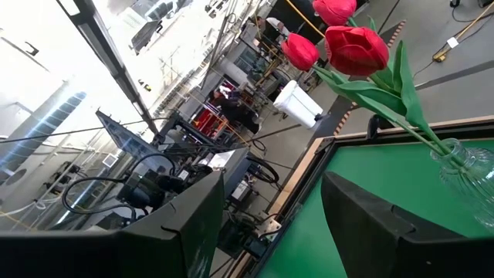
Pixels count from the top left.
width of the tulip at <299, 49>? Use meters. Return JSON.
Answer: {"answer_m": 0.04}
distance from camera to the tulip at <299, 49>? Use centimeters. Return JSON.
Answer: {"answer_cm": 28}
